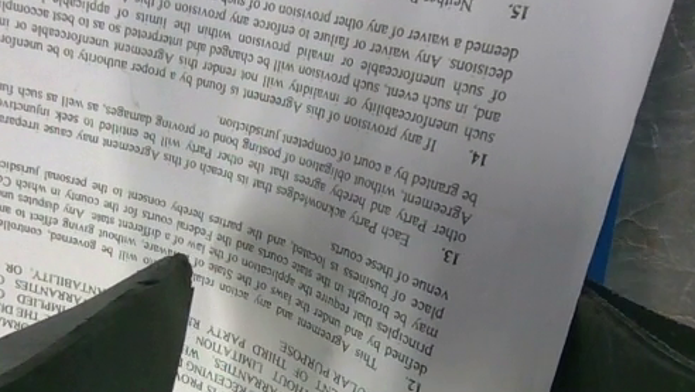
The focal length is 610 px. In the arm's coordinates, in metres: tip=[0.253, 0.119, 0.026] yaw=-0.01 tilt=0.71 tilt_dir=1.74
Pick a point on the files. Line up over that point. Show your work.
Files: pixel (190, 68)
Going straight down, the gripper lands at: (356, 267)
Offset right in the image ≈ -0.044 m
Offset up in the image ≈ 0.049 m
Image right, in the arm's axes = (cos(yaw), sin(yaw)) = (cos(-0.01), sin(-0.01)) = (1.000, -0.010)
Image up, in the arm's axes = (-sin(yaw), cos(yaw)) = (0.010, 1.000)
Move = offset right × image right + offset up × image up = -0.044 × (1.000, -0.010) + 0.049 × (0.010, 1.000) = (-0.044, 0.049) m
New position = tip + move = (0.253, 0.119) + (-0.044, 0.049) = (0.209, 0.168) m
Length of the move = √((-0.044)² + 0.049²) = 0.066 m
Lined up already (within 0.02 m)? 0.066 ≥ 0.02, so no
